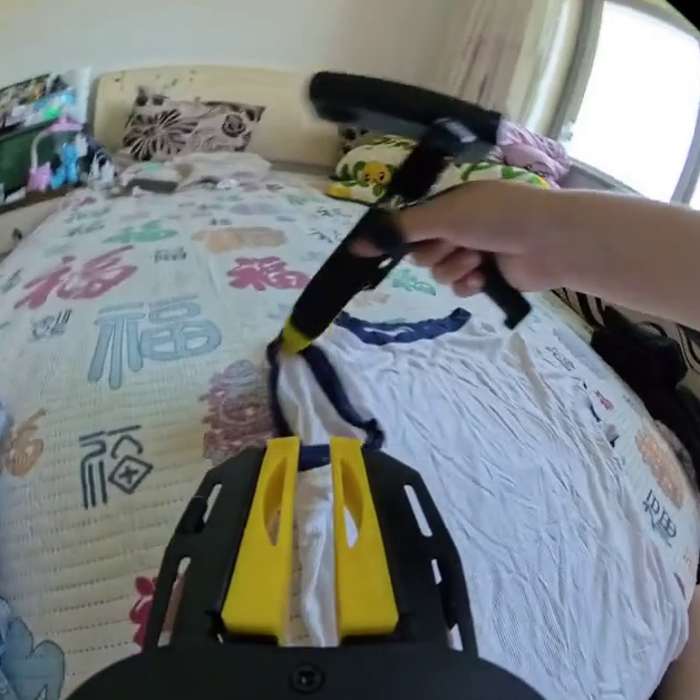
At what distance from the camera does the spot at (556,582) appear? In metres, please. 0.169
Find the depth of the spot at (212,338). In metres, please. 0.295
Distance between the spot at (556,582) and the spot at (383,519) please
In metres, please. 0.221
